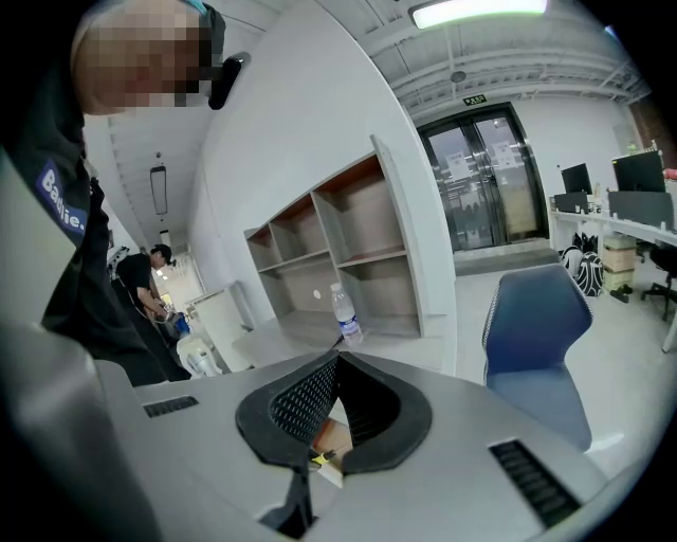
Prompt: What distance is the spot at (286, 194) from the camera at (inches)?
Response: Approximately 29.0 in.

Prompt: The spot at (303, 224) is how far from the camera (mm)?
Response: It's 732 mm away.

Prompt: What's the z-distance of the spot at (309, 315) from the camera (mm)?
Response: About 876 mm from the camera.

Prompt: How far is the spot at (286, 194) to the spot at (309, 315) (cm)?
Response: About 66.3 cm.

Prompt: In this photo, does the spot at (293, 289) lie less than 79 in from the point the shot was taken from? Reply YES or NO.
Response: YES.

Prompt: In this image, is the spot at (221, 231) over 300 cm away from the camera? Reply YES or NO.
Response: NO.

